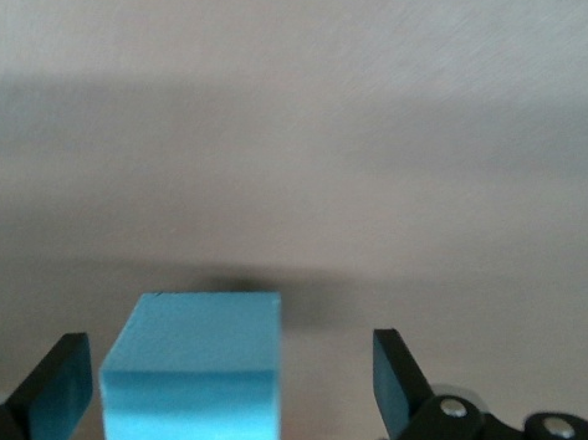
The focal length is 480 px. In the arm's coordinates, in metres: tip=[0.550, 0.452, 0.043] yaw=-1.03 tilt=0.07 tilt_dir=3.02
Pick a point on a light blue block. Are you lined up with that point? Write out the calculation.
Light blue block: pixel (189, 374)
Going straight down, the gripper lands at: (233, 337)
Error right in the image ≈ -0.010 m
Error up in the image ≈ 0.003 m
Image right, in the arm's axes = (cos(yaw), sin(yaw)) = (cos(-1.03), sin(-1.03)) = (0.515, -0.857)
Image up, in the arm's axes = (-sin(yaw), cos(yaw)) = (0.857, 0.515)
Move = error right * image right + error up * image up = -0.010 * (0.515, -0.857) + 0.003 * (0.857, 0.515) = (-0.003, 0.010) m
Target = tip + move = (0.550, 0.452) + (-0.003, 0.010) = (0.547, 0.462) m
Distance to move = sqrt((-0.003)^2 + 0.010^2) = 0.010 m
Lined up (within 0.02 m)? 0.010 < 0.02, so yes
